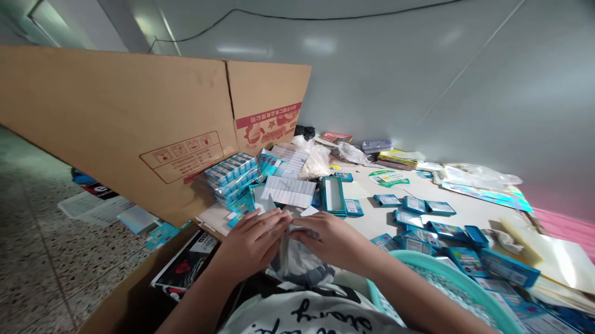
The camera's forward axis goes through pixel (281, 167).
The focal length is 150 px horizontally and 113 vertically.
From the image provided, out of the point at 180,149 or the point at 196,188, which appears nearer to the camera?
the point at 180,149

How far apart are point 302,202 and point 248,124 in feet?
1.752

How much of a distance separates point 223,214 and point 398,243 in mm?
745

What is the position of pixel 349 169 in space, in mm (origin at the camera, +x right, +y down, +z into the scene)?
(482, 22, 1022)

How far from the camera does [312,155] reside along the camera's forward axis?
859mm

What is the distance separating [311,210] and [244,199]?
0.352m

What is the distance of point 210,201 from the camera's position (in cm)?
68.8

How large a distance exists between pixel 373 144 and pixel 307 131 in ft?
1.661

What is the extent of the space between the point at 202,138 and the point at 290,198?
508mm

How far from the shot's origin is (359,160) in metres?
0.998

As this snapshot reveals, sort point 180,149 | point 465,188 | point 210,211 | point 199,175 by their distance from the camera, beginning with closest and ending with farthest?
point 180,149
point 199,175
point 210,211
point 465,188

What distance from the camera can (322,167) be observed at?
881 mm

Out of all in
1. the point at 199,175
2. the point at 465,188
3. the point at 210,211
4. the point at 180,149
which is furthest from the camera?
the point at 465,188

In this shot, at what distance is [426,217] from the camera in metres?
0.678

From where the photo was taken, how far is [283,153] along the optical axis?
0.875 meters

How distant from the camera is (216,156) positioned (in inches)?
22.77

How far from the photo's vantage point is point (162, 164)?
0.415 meters

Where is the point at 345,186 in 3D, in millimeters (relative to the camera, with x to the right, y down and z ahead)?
(375, 157, 848)

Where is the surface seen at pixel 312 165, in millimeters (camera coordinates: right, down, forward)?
(181, -7, 850)

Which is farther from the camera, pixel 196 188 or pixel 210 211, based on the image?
pixel 210 211

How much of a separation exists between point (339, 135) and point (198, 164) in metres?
1.078

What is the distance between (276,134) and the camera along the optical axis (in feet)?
2.852

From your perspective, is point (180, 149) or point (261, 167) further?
point (261, 167)
